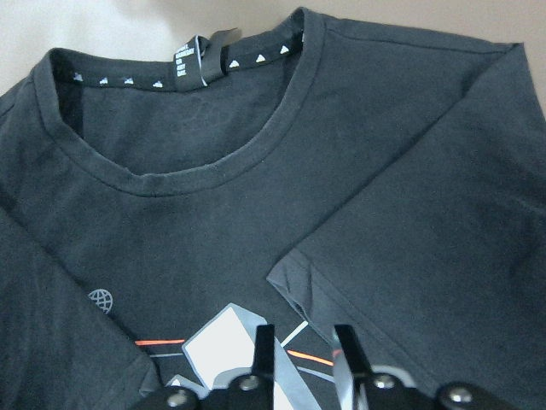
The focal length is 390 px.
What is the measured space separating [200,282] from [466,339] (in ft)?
0.523

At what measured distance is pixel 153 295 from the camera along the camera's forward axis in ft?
0.815

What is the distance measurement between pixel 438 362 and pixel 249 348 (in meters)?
0.107

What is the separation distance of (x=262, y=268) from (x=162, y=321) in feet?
0.228

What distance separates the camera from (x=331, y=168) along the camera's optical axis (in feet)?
0.866

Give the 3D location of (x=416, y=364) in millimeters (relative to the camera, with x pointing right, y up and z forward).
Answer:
(79, -88, 217)

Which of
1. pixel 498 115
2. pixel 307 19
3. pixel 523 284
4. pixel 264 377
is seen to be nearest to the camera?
pixel 264 377

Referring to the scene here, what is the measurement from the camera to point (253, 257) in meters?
0.250

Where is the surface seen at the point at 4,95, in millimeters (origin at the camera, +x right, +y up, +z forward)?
(-211, 85, 308)

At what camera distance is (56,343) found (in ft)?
0.763

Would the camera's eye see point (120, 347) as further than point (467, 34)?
No

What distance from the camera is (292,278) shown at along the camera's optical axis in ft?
0.796

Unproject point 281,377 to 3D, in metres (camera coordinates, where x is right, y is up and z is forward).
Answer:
(0.004, -0.100, 0.227)

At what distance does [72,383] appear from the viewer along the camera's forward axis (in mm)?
224

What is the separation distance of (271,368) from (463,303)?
6.17 inches

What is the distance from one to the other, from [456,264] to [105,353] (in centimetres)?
21.4

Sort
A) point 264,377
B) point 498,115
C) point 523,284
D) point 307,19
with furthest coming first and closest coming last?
point 307,19, point 498,115, point 523,284, point 264,377

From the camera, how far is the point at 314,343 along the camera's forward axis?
0.232 m

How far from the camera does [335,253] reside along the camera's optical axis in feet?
0.802

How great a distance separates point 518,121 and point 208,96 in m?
0.220

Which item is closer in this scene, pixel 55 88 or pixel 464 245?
pixel 464 245

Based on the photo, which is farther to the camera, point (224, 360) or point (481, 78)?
point (481, 78)

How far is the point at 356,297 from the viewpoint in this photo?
23.6cm
